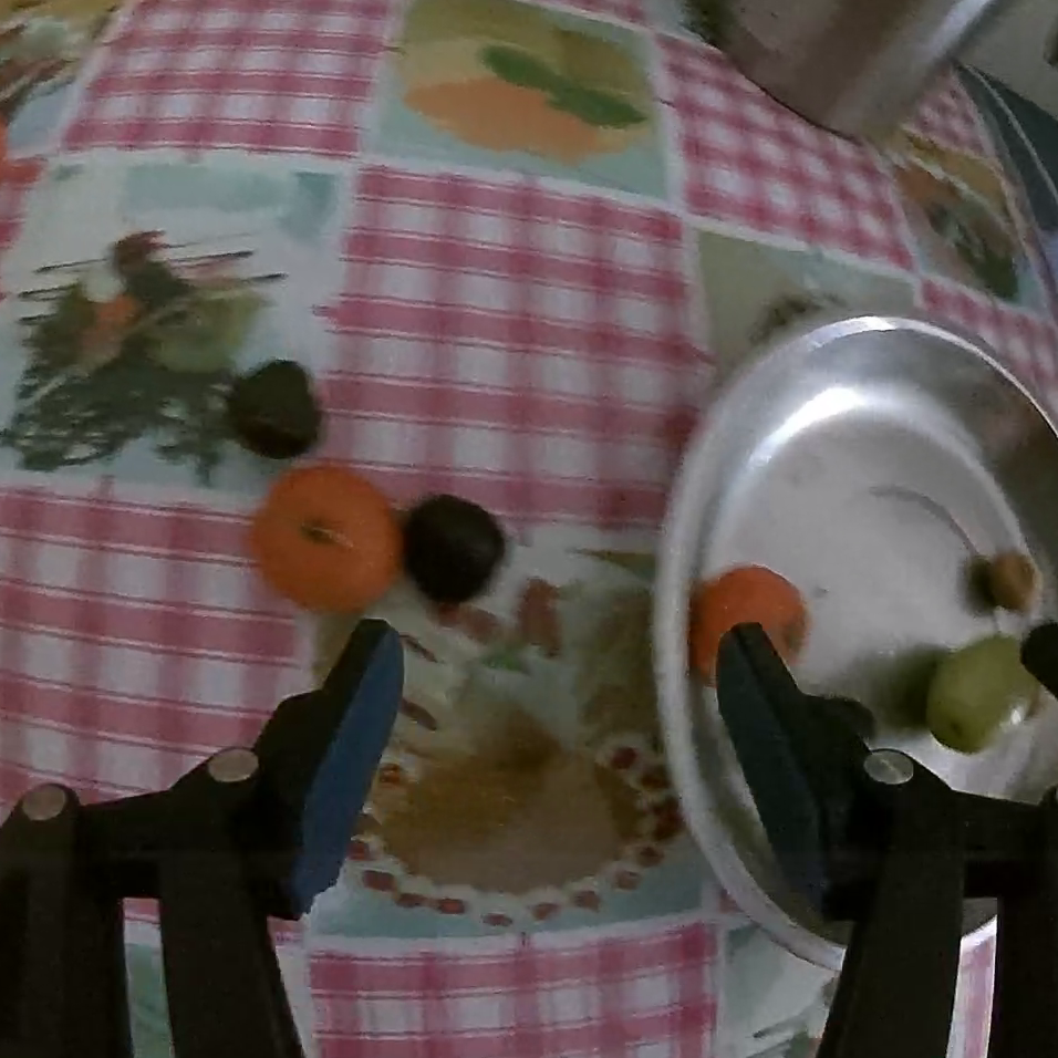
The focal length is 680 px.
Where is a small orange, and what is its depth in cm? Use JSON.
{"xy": [322, 541], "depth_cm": 14.9}
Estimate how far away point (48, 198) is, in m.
0.18
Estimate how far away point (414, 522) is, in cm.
16.6
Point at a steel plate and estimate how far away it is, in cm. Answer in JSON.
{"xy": [870, 456], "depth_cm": 23.3}
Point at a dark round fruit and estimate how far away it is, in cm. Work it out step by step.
Position in the image: (452, 536)
Edge pixels: (454, 497), (454, 603)
Size in pixels = 603 - 497 = 106 px
Physical size ≈ 2.7 cm
Distance = focal length × physical size / size in pixels = 680 × 2.7 / 106 = 17.3 cm
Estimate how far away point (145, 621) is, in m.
0.15
